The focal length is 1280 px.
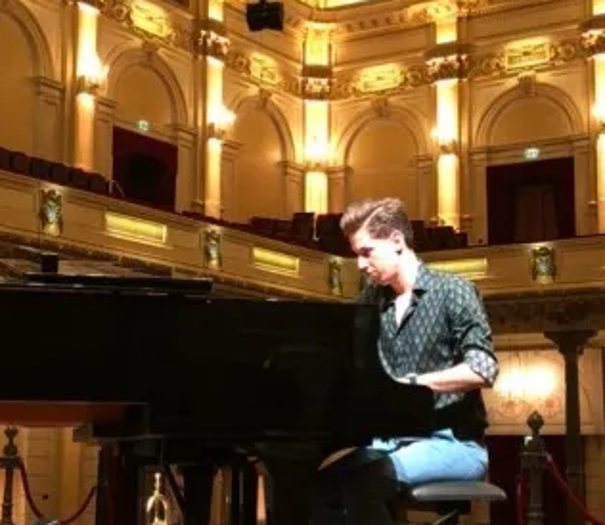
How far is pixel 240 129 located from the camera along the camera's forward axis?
68.8ft

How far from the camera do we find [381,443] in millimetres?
3976

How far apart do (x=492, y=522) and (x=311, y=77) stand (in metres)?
8.17

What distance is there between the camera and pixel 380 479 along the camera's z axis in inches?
146

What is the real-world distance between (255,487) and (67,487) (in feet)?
41.7

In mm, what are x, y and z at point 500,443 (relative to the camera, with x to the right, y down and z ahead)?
(3166, 2890, 20394)

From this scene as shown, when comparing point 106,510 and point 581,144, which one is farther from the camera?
point 581,144

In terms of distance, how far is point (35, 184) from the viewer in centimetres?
1432

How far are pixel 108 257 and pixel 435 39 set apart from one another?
8.55 meters

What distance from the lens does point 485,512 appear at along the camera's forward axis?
20.0m

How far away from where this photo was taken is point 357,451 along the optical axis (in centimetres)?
369

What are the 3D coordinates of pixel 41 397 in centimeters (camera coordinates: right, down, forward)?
(-72, 37, 352)

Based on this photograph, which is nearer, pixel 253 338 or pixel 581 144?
pixel 253 338

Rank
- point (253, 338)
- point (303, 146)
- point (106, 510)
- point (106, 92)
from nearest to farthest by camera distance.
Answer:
point (253, 338), point (106, 510), point (106, 92), point (303, 146)

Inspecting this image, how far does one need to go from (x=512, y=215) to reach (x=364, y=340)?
57.5 feet

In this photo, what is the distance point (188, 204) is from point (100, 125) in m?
2.16

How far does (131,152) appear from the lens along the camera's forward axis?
737 inches

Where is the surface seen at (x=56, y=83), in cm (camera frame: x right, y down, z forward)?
(-337, -245, 1747)

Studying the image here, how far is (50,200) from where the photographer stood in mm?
14454

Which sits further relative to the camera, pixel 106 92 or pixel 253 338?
pixel 106 92

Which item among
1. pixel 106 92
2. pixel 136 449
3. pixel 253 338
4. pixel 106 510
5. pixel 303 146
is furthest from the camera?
pixel 303 146

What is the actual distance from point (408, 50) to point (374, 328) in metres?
18.5

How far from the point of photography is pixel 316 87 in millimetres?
22222
